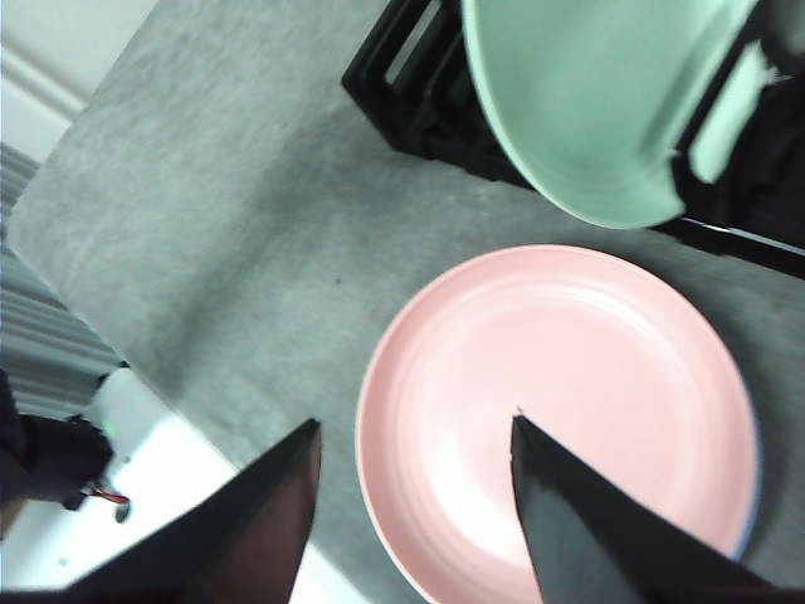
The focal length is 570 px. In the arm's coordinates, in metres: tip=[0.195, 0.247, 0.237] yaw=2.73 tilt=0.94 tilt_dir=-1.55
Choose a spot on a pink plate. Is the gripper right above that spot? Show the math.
Pink plate: pixel (566, 402)
Spot straight below the gripper: (617, 521)
Error right in the image ≈ -0.017 m
Error up in the image ≈ 0.061 m
Image right, in the arm's axes = (cos(yaw), sin(yaw)) = (cos(2.73), sin(2.73)) = (-0.916, 0.400)
Image up, in the arm's axes = (-sin(yaw), cos(yaw)) = (-0.400, -0.916)
Move = error right × image right + error up × image up = -0.017 × (-0.916, 0.400) + 0.061 × (-0.400, -0.916) = (-0.009, -0.063) m
Goal = tip + move = (0.195, 0.247) + (-0.009, -0.063) = (0.186, 0.184) m
Length of the move = √((-0.009)² + (-0.063)²) = 0.064 m
Lined up (within 0.02 m)? 0.064 ≥ 0.02, so no
